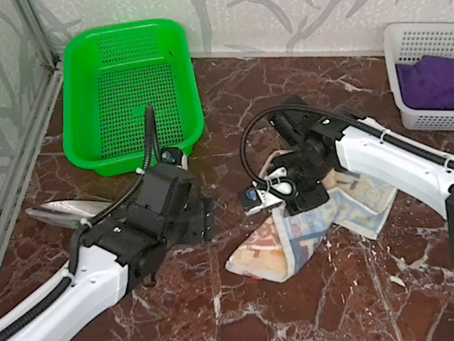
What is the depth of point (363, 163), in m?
0.658
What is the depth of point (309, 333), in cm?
83.5
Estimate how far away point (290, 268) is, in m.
0.880
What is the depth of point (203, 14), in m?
1.194
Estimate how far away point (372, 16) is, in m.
1.210
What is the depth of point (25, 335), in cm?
46.5
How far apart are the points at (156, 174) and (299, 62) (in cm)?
65.3
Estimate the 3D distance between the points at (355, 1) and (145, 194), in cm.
71.9
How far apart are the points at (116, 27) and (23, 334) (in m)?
0.839
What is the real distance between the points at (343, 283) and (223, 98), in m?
0.487
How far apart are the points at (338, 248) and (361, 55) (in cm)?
50.5
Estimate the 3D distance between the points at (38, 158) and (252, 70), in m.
0.507
